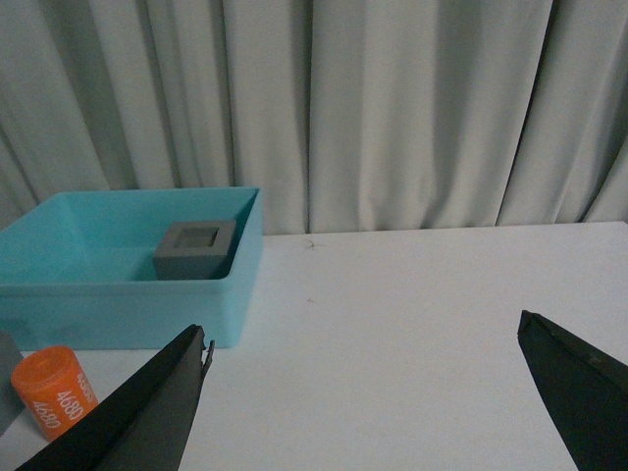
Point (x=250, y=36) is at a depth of 49 centimeters.
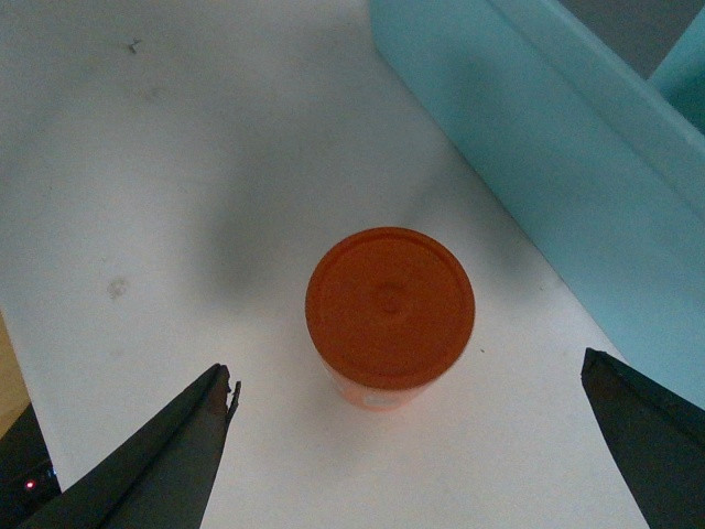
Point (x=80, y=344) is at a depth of 19 centimeters.
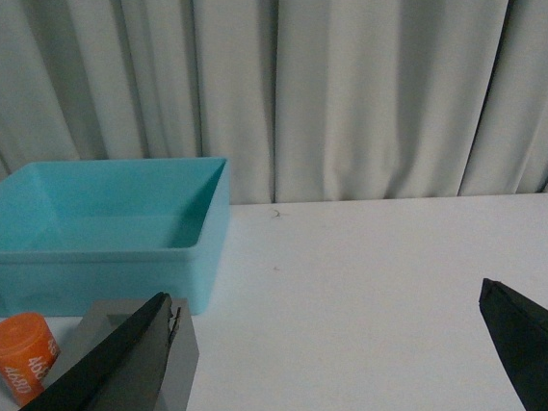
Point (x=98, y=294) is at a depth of 43 centimeters.
